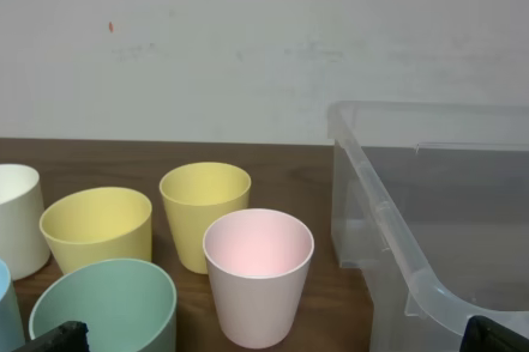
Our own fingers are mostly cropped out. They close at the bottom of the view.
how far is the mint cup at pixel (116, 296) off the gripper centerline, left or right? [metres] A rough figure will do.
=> 0.10 metres left
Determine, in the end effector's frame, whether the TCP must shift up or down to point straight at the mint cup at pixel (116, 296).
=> down
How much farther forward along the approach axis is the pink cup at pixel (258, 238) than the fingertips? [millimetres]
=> 190 millimetres
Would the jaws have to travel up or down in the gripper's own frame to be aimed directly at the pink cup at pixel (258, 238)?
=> down
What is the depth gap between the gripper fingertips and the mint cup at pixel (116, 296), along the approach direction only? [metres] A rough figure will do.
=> 0.13 metres
